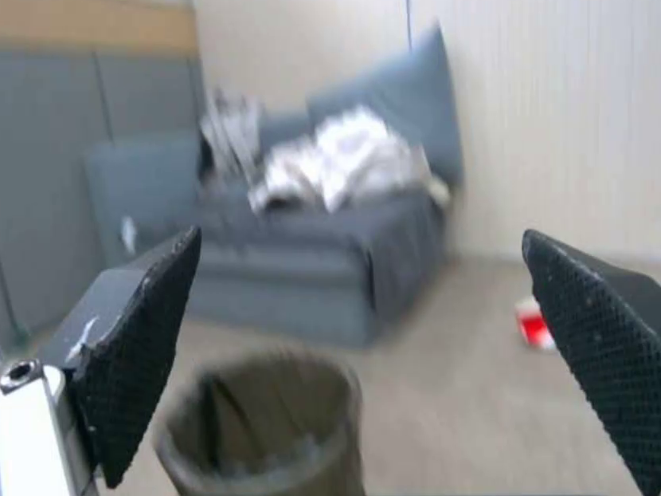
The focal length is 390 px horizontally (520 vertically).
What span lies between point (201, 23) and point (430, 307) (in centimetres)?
179.0

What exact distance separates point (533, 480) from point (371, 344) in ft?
1.787

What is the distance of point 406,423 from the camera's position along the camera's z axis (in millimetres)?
877

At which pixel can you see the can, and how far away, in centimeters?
[266, 424], 62.3 centimeters

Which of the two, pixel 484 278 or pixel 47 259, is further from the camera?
pixel 47 259

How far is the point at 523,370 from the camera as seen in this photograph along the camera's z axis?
3.188ft

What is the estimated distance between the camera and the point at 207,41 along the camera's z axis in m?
2.215

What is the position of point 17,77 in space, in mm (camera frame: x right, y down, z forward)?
(-1321, -539, 1583)

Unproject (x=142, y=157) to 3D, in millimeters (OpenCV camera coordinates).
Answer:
(-897, -323, 1834)

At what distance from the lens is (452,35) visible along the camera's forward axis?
155.3cm

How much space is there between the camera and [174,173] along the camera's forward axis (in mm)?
1962

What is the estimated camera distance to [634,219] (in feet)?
4.542

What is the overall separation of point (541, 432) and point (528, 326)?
0.943 feet

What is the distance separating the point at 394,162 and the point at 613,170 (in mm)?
768

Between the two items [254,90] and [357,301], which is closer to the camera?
[357,301]

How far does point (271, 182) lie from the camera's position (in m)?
1.414

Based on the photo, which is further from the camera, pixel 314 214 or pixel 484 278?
pixel 484 278

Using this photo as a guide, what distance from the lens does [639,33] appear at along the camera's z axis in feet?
4.195
